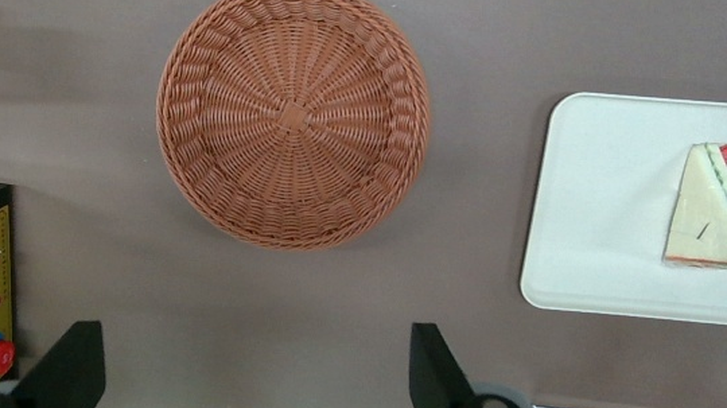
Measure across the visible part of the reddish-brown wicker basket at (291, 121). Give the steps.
True size ≈ 28.8 cm
Edges: (158, 114), (427, 114)
Size in pixels = 427 - 158 = 269 px
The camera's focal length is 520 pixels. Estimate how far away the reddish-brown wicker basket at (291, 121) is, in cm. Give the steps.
Depth = focal length · true size / size in pixels = 520 · 28.8 / 269 = 55.7 cm
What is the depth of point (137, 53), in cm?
60.7
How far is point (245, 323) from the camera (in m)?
0.68
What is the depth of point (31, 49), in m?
0.61
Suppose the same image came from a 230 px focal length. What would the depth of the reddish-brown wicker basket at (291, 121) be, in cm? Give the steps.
Depth = focal length · true size / size in pixels = 230 · 28.8 / 269 = 24.6 cm
